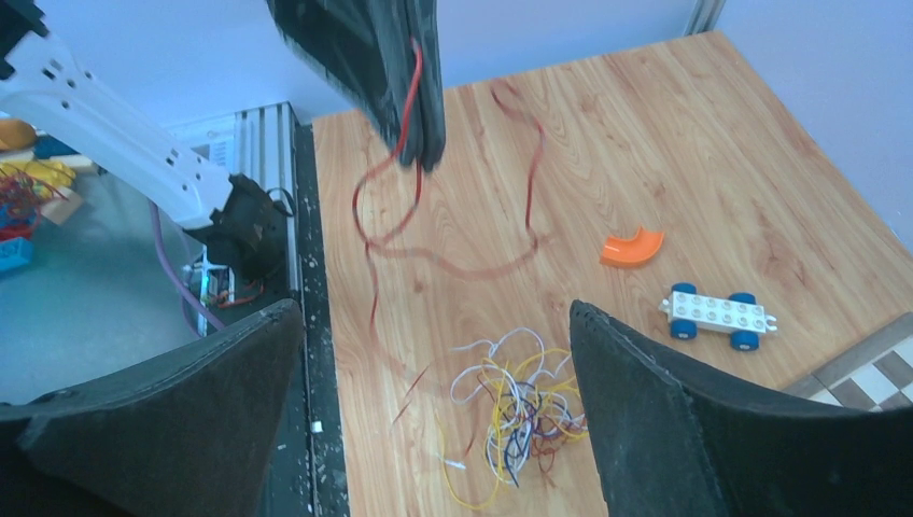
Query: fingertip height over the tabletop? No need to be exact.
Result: 39 centimeters.
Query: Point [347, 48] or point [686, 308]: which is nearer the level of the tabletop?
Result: Point [686, 308].
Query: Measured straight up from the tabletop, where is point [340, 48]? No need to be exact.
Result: 43 centimeters.
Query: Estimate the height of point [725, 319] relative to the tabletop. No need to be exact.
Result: 3 centimeters.
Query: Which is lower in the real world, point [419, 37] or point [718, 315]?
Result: Point [718, 315].
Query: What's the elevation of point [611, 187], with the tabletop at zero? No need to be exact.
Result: 0 centimeters.
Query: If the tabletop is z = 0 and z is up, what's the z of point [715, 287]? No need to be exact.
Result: 0 centimeters.
